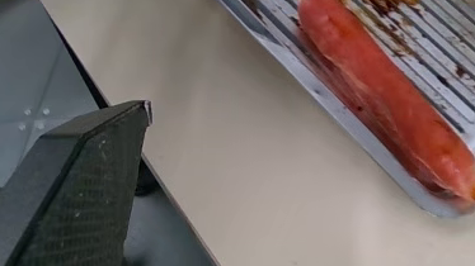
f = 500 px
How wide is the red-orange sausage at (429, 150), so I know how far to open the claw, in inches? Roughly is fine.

1 in.

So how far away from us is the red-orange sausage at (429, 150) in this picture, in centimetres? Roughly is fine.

20 cm.

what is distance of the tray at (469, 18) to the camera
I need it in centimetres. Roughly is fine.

25 cm.

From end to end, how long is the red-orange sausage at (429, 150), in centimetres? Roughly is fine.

11 cm.

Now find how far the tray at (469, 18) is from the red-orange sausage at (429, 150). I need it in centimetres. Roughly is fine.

9 cm.

